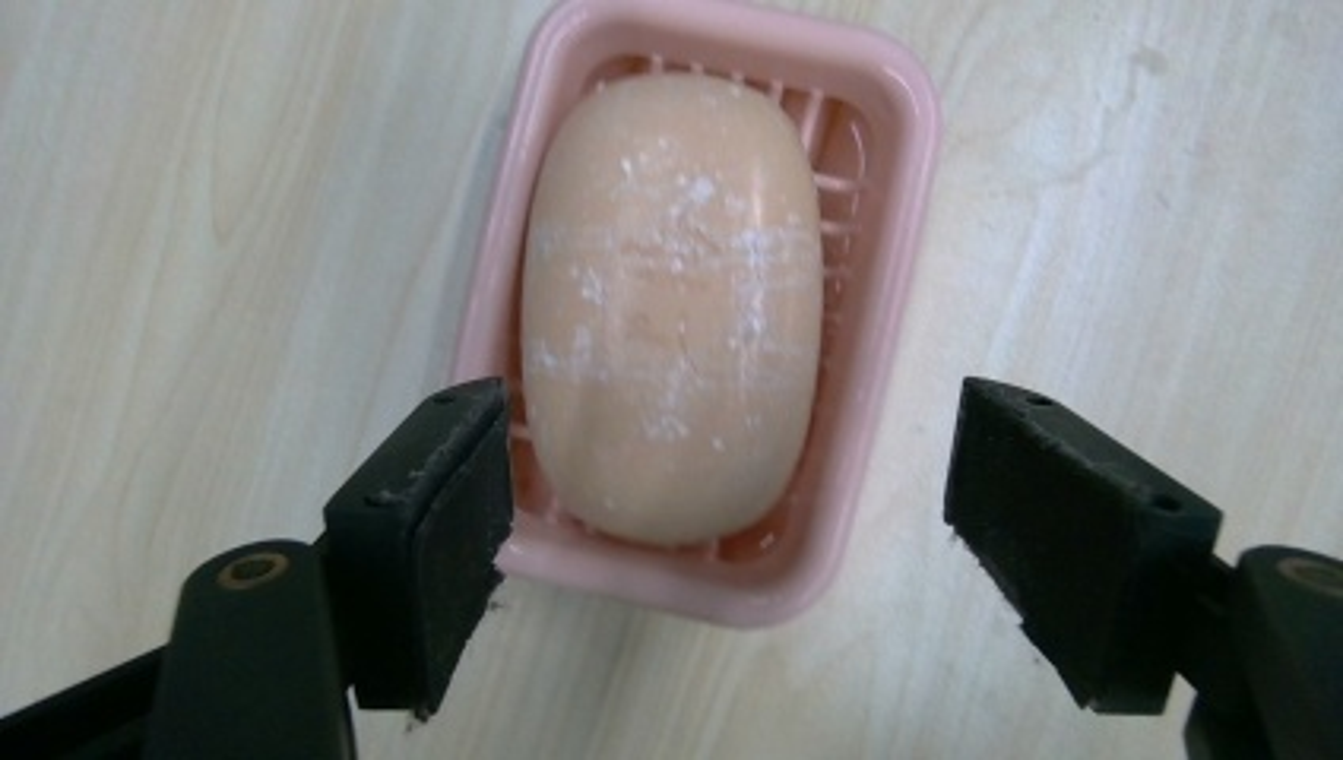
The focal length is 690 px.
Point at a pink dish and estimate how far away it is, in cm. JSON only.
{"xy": [847, 80], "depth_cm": 13.6}
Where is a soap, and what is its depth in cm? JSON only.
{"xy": [669, 330], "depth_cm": 12.2}
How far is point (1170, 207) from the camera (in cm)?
16.3
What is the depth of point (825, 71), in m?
0.14
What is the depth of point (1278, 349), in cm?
16.3
